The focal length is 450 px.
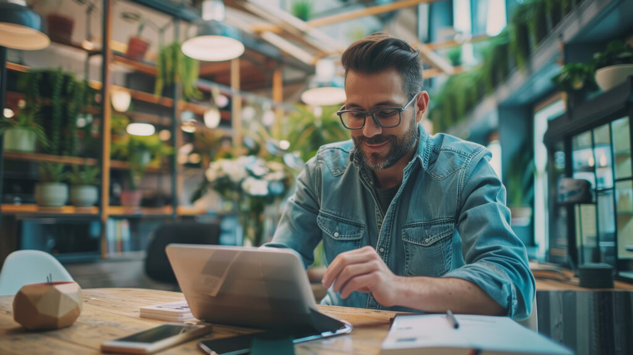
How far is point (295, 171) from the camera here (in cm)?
345

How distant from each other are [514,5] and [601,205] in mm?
2471

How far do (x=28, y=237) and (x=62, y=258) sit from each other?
324 millimetres

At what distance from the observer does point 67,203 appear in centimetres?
425

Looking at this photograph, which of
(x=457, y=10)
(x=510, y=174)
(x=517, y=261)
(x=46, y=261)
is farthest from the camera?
(x=457, y=10)

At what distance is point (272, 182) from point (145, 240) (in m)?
2.41

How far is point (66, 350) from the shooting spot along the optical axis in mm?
837

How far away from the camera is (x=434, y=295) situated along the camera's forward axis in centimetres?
98

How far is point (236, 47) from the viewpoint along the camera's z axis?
12.1 feet

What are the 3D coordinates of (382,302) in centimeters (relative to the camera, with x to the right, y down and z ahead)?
(14, 26, 95)

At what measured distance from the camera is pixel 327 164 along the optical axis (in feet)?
5.49

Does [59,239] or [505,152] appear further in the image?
[505,152]

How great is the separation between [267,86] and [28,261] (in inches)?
309

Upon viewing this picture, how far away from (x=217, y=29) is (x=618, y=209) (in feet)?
9.13

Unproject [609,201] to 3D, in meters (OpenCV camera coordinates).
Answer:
(1.60, 0.13, 2.45)

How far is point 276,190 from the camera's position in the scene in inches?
131

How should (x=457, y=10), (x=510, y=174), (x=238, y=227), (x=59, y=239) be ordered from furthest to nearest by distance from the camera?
(x=457, y=10) > (x=238, y=227) > (x=510, y=174) > (x=59, y=239)

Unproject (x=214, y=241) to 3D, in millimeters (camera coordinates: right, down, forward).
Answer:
(-862, 539, 3797)

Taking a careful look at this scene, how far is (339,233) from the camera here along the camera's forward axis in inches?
61.2

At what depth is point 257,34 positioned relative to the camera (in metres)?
5.29

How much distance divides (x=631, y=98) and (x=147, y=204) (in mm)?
4640

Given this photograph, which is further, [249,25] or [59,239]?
[249,25]

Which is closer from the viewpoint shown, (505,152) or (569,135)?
(569,135)
